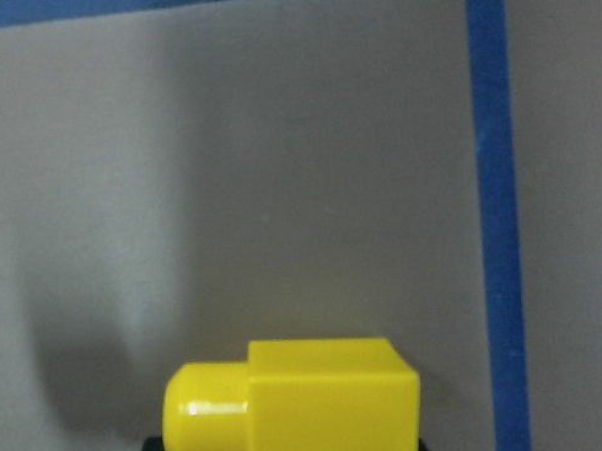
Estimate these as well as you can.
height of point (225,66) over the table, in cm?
0.0
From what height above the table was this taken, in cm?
15.3
